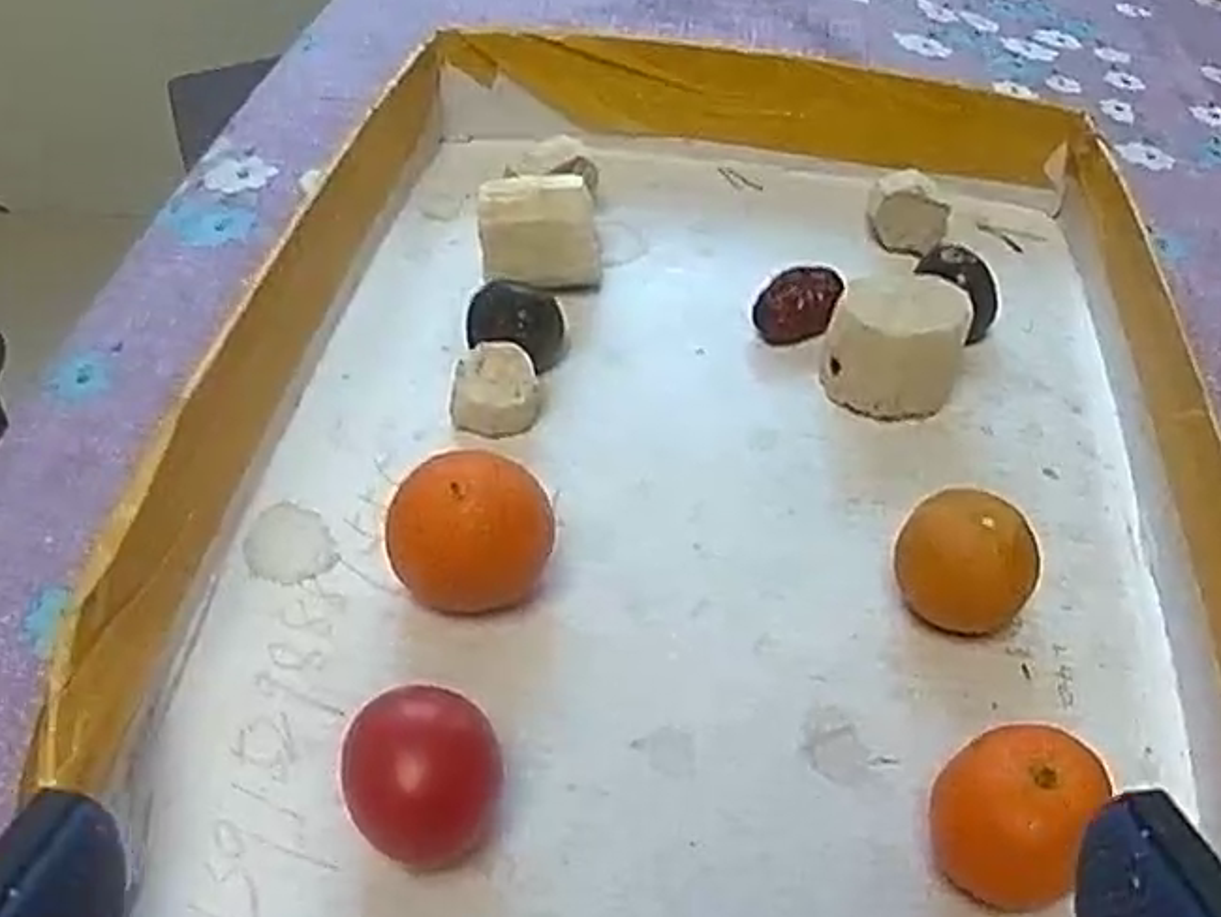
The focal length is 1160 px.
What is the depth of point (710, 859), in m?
0.207
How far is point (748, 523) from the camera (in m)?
0.269
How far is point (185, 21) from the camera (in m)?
1.415
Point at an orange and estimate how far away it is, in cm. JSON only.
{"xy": [1013, 801], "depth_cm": 18.8}
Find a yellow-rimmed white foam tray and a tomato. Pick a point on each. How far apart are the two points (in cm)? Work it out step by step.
Yellow-rimmed white foam tray: pixel (701, 904), depth: about 20.1 cm
Tomato: pixel (419, 767), depth: about 19.2 cm
Difference across the image: about 5.7 cm
Depth difference = 20.1 - 19.2 = 0.9 cm
Straight-line distance = sqrt(difference across the image^2 + depth difference^2) = sqrt(5.7^2 + 0.9^2) = 5.8 cm
